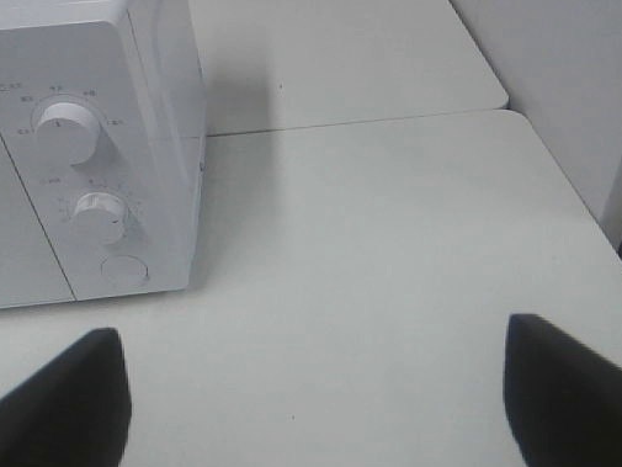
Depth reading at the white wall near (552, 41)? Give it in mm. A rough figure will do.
596 mm.
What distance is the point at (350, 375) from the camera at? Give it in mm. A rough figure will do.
455 mm.
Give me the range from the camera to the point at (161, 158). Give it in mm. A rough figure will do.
450 mm.
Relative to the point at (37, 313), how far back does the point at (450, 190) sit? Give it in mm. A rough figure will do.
109 mm.
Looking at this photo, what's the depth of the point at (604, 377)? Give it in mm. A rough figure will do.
97 mm.
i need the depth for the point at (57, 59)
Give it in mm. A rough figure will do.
366 mm.
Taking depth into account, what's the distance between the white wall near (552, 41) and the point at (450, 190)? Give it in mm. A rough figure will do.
174 mm.
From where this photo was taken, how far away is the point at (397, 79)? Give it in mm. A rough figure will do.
764 mm.
